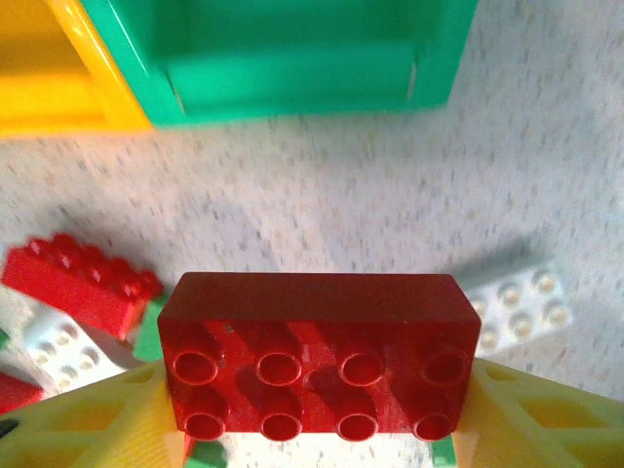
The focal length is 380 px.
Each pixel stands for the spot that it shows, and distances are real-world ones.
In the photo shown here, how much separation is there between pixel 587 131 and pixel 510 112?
0.037 m

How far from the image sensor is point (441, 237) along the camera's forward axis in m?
0.188

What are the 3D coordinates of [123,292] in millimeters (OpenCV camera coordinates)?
(-88, 25, 176)

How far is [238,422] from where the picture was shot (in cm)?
8.3

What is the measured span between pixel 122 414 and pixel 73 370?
158mm

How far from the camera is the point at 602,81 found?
0.172 m

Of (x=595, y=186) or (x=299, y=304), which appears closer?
(x=299, y=304)

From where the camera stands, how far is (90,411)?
7.0 centimetres

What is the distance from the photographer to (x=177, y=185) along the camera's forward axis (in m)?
0.193

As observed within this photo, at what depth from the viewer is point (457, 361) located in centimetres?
7.8

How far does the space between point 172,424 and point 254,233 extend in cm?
11.9

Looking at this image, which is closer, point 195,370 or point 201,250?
point 195,370

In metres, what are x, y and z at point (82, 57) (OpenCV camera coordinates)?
(-0.081, -0.063, 0.132)

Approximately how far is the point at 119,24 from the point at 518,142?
0.171 meters

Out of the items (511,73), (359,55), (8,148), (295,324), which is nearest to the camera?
(295,324)

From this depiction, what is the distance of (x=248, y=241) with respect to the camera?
19.5 centimetres

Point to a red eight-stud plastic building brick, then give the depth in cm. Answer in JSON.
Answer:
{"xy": [317, 331], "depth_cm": 7.5}

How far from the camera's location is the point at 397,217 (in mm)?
188
